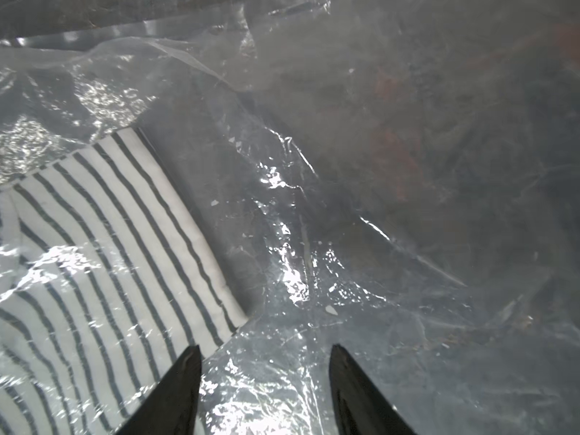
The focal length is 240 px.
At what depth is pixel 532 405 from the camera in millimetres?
161

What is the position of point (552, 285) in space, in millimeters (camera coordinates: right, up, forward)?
(164, -40, 168)

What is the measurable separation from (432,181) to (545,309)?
98 mm

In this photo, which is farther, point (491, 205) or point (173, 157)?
point (173, 157)

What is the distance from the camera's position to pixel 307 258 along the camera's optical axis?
18.5cm

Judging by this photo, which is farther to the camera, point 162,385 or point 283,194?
point 283,194

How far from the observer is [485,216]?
176mm

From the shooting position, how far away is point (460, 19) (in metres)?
0.19

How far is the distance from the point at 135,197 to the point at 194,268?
0.261 feet

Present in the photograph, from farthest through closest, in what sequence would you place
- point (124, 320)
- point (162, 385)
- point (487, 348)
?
point (124, 320), point (487, 348), point (162, 385)

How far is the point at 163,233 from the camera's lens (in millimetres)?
197

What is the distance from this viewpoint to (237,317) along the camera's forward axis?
0.18m

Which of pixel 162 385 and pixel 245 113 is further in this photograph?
pixel 245 113

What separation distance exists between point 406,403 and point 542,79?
0.739ft

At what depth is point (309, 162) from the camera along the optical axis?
19.3cm

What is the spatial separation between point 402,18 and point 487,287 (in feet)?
0.64

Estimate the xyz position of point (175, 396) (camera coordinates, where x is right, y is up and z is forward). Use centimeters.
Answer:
(-3.3, -4.8, 6.7)

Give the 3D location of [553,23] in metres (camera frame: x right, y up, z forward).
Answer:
(0.183, 0.126, 0.187)

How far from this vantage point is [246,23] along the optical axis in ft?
0.70

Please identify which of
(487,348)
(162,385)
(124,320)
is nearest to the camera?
(162,385)

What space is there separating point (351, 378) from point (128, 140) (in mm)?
241

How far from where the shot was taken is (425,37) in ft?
0.64
